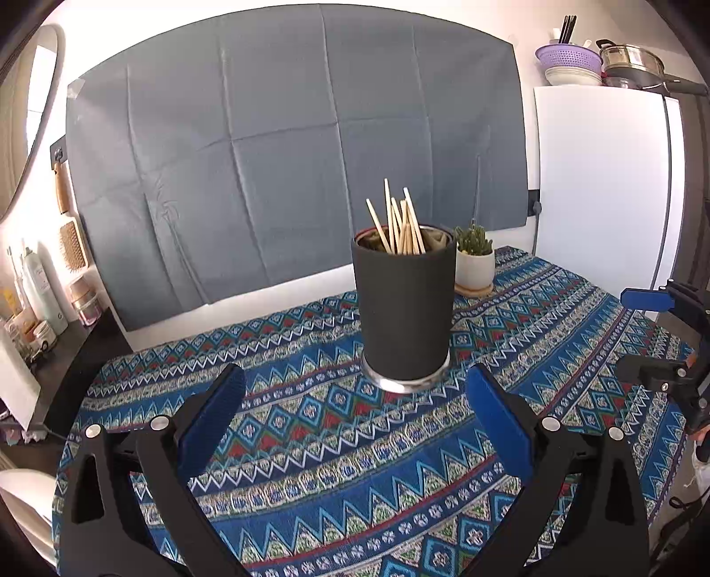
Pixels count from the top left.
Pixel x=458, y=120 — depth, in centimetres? About 53.8 centimetres
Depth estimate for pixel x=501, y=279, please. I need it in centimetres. About 48.9 centimetres
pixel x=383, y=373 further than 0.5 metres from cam No
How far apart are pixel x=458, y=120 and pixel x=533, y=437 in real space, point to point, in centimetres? About 68.8 centimetres
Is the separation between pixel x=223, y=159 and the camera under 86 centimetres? Yes
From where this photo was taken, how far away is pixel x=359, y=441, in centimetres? About 24.3 centimetres
